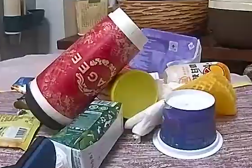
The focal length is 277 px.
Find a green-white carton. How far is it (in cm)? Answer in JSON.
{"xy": [89, 139], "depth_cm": 26.2}
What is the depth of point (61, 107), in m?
0.33
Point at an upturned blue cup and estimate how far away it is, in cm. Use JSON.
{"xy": [188, 123], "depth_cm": 31.0}
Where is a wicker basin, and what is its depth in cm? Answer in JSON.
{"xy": [165, 13], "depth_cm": 92.9}
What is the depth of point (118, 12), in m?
0.35
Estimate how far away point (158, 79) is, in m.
0.43
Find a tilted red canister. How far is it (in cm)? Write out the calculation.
Location: (85, 66)
Opposite edges: (65, 50), (104, 90)
Span in the image = √((104 − 65)² + (90 − 50)²) = 56 px
Physical span ≈ 7.3 cm
Distance from the camera = focal length × physical span / span in the image = 277 × 7.3 / 56 = 36.1 cm
